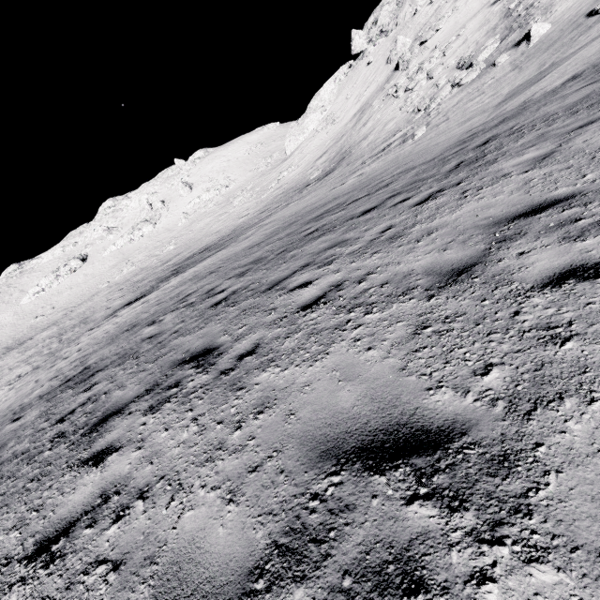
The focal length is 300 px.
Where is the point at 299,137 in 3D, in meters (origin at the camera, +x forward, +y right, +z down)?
(48.25, -0.08, -26.16)

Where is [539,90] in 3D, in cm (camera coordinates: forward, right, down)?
(1127, 899, -787)

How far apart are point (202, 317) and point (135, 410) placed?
3.37 metres

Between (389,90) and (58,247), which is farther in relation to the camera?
(58,247)

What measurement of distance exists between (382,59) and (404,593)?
50.2 m

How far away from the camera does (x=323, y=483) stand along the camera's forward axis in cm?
215

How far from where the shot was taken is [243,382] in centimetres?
389

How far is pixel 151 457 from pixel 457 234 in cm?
519

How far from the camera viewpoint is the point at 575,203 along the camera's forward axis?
12.7 feet

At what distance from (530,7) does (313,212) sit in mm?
19524

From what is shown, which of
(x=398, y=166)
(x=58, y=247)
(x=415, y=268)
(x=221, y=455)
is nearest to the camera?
(x=221, y=455)

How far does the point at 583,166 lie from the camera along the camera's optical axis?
15.3 ft

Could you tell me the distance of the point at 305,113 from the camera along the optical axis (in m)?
52.0

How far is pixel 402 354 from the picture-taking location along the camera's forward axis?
9.62 feet

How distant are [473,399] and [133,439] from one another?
4.02 m

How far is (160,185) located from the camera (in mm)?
68375

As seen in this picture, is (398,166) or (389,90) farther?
(389,90)

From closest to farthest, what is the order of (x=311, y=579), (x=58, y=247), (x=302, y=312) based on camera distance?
1. (x=311, y=579)
2. (x=302, y=312)
3. (x=58, y=247)

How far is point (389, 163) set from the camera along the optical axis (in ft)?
53.4

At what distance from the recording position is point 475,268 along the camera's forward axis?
144 inches

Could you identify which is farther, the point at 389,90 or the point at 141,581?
the point at 389,90

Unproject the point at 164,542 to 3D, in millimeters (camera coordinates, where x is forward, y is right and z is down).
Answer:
(2350, -1061, 1898)

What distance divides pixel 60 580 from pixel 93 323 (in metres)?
28.5
